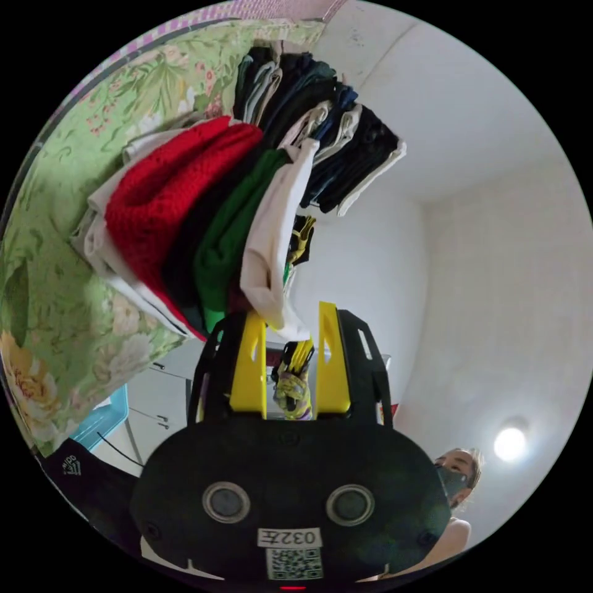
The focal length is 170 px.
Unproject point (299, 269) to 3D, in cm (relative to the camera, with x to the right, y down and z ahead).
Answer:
(2.3, -30.8, 160.7)

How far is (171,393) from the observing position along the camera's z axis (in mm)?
882

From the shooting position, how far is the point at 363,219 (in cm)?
175.2

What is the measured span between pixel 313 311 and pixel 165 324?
4.679 feet

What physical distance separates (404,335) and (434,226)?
5.370ft

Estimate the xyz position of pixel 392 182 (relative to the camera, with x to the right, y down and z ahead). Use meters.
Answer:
(1.271, -1.600, 1.780)

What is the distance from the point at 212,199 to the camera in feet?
0.37

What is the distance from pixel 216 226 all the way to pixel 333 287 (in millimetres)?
1615

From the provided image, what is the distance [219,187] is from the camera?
0.390 feet

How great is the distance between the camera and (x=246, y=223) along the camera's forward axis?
12.4 centimetres

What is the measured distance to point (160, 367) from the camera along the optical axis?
912 millimetres

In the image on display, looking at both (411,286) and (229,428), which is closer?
(229,428)

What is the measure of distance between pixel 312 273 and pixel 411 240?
1440mm

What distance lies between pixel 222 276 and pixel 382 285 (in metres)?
1.93

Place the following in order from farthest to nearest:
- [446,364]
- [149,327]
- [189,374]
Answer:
[446,364], [189,374], [149,327]

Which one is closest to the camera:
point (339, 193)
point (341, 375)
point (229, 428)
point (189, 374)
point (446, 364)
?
point (229, 428)

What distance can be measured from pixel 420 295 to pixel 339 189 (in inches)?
78.38

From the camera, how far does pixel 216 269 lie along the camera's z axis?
0.333ft

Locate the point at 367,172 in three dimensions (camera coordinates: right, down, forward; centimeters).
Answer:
(20.0, -37.3, 39.0)

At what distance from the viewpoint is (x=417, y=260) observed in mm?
1871

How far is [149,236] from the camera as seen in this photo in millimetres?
75

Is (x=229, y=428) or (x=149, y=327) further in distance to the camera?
(x=149, y=327)

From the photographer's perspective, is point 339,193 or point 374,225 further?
point 374,225
